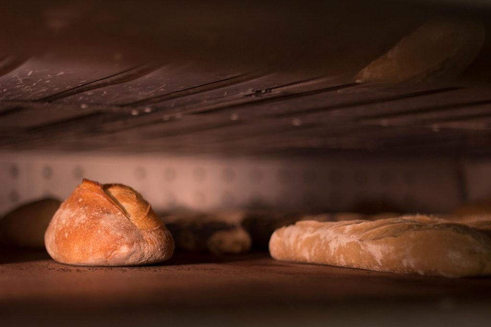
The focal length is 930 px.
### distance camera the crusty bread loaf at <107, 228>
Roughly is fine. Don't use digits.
four feet

